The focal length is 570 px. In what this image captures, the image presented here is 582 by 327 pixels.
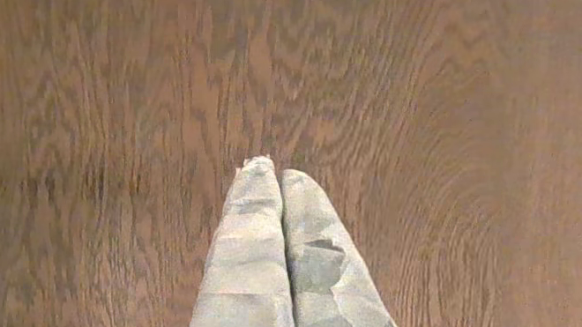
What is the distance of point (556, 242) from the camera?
661 mm

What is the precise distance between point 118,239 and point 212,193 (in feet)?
0.361

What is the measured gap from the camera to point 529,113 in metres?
0.674

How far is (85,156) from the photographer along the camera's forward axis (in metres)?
0.587

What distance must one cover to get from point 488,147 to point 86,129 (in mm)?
438

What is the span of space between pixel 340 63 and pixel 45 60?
0.319 metres

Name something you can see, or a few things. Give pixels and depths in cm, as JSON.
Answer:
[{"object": "wooden floor", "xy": [539, 248], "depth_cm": 65.6}]

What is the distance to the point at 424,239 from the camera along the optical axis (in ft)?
2.080

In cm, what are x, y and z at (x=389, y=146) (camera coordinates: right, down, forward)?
(10.4, -1.7, 64.0)

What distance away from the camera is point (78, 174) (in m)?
0.584

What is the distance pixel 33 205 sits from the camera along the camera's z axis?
0.572 metres

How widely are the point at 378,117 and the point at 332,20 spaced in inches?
4.63

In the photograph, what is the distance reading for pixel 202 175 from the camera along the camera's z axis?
603 millimetres

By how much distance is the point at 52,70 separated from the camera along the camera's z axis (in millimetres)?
594

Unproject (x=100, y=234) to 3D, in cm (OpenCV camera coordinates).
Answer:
(-20.1, 7.5, 57.9)
